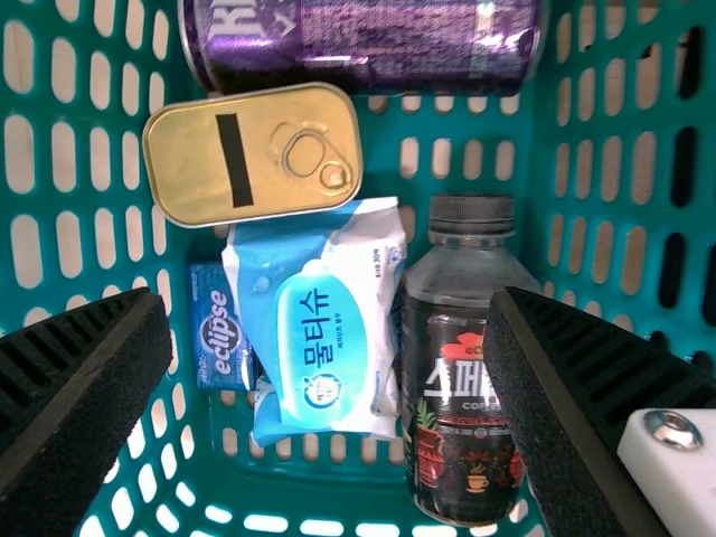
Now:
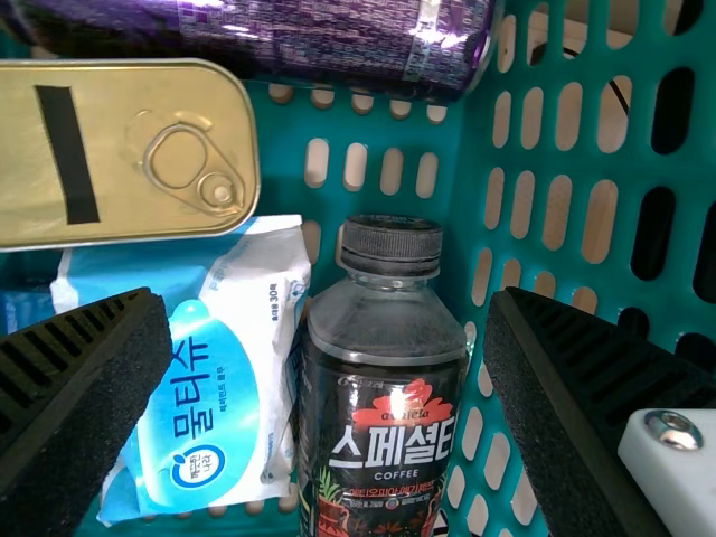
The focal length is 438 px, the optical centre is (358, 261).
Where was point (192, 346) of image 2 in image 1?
[317, 296]
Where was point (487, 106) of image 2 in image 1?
[552, 93]
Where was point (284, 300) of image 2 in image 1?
[385, 262]
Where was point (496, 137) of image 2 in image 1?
[559, 117]
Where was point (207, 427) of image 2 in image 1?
[328, 359]
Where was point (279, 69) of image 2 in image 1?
[373, 83]
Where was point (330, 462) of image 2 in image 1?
[425, 392]
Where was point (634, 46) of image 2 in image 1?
[659, 17]
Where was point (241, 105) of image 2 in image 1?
[347, 111]
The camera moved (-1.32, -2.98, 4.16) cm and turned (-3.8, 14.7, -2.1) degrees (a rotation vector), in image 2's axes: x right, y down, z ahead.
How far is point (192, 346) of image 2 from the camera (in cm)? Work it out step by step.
In image 1: (317, 296)
Lens distortion: small
With the camera's turn undone = (317, 296) rotated by (3.8, -14.7, 2.1) degrees = (198, 264)
Shift in y = 264 - 346 = -82 px
Pixels from centre = 264 - 261 = 3 px
Depth = (focal length * move down - pixels from centre * move ahead) / shift = (438 * (-2.98) - 3 * 4.16) / (-82) = (-1305.24 - 12.48) / (-82) = -1317.72 / (-82) = 16.1 cm
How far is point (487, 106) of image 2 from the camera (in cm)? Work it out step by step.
In image 1: (552, 93)
Lens distortion: small
With the camera's turn undone = (552, 93) rotated by (3.8, -14.7, 2.1) degrees = (438, 78)
Shift in x = 438 - 487 = -49 px
Pixels from centre = 438 - 358 = 80 px
Depth = (focal length * move right - pixels from centre * move ahead) / shift = (438 * (-1.32) - 80 * 4.16) / (-49) = (-578.16 - 332.8) / (-49) = -910.96 / (-49) = 18.6 cm
